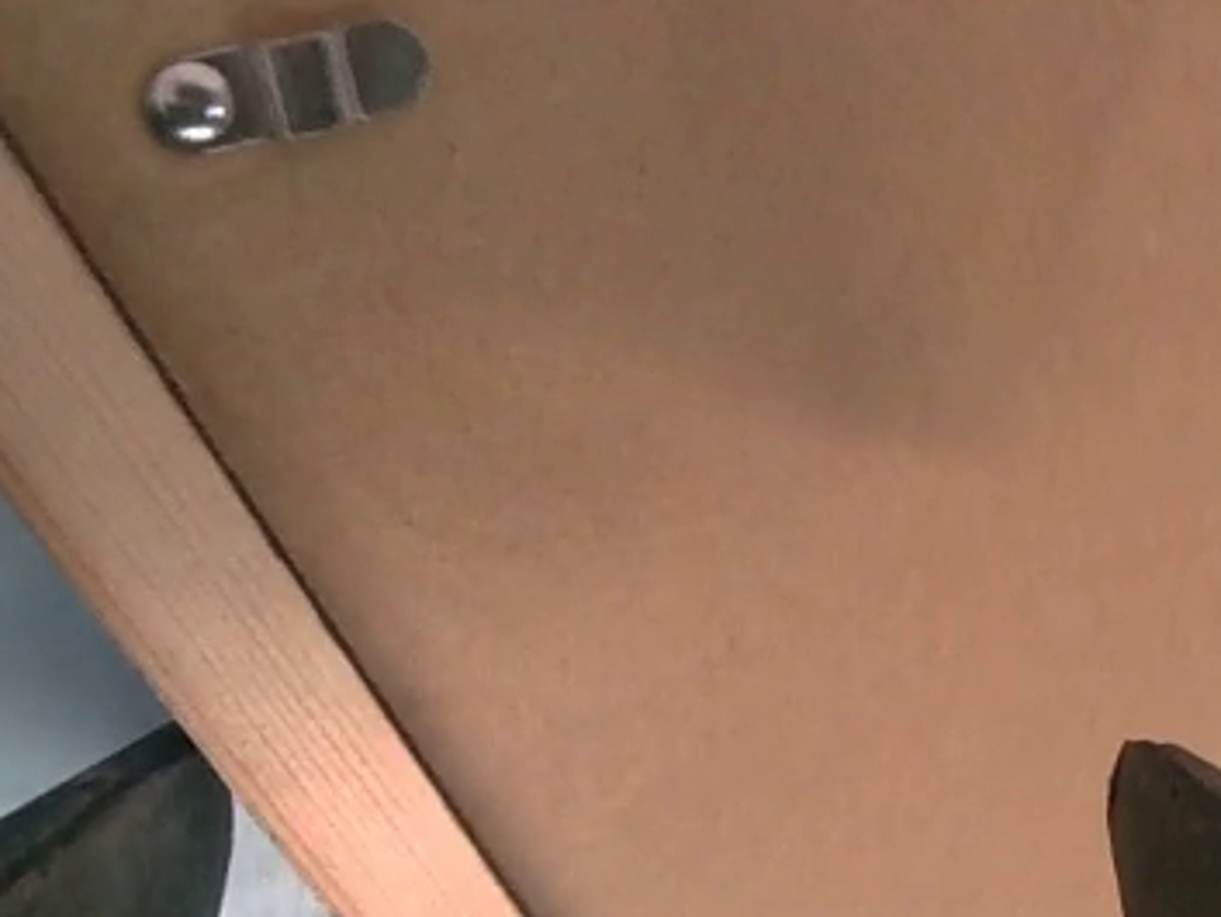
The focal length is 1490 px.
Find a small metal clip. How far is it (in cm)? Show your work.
Position in the image: (302, 84)
Opposite edges: (147, 113), (427, 64)
Apparent size = √((427 − 147)² + (113 − 64)²) = 284 px
Actual size ≈ 2.4 cm
Depth = focal length × actual size ÷ apparent size = 1490 × 2.4 ÷ 284 = 12.6 cm
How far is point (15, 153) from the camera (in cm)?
11.6
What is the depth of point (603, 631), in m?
0.162
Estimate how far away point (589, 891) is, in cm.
17.3
